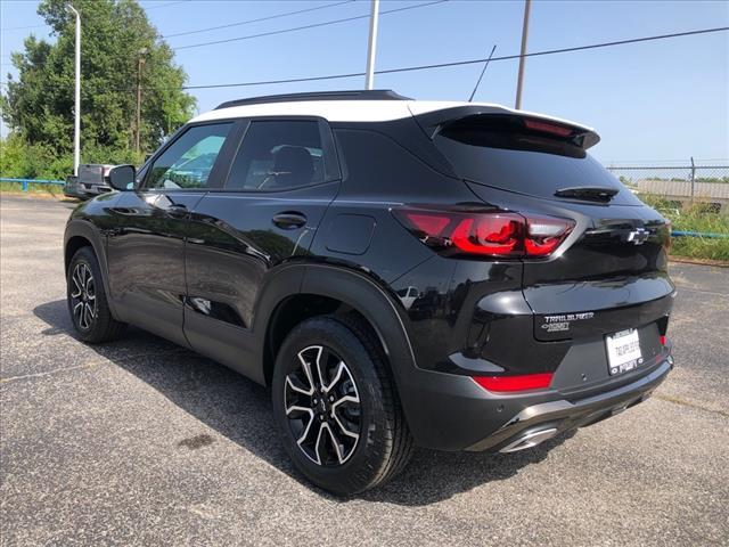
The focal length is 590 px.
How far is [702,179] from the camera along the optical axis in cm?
1399

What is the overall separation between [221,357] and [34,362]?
1.77 metres

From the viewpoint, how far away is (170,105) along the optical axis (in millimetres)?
50562

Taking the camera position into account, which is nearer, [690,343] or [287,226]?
[287,226]

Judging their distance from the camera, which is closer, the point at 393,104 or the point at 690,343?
the point at 393,104

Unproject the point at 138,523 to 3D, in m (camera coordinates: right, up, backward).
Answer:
(-0.92, -1.02, -2.40)

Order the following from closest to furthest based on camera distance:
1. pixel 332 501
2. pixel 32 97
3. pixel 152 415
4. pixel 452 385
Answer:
1. pixel 452 385
2. pixel 332 501
3. pixel 152 415
4. pixel 32 97

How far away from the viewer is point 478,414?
7.23 feet

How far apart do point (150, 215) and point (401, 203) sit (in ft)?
7.07

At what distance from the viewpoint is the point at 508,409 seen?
221cm

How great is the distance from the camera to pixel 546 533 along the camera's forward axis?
7.96 feet

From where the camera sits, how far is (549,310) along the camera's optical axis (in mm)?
2246

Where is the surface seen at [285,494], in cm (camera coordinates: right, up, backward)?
(-36, -99, -266)

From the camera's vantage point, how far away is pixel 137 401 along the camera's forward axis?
11.9ft

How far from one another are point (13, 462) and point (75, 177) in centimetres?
1670

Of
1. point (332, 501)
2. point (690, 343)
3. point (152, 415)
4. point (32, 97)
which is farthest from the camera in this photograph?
point (32, 97)

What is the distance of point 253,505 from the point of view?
255cm

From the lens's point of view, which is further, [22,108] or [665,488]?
[22,108]

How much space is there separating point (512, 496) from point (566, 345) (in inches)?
33.4

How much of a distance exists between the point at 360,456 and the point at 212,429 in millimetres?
1158

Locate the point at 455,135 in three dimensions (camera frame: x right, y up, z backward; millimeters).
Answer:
(391, 597, -2547)

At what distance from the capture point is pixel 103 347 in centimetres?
468

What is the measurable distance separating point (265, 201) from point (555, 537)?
2033 millimetres
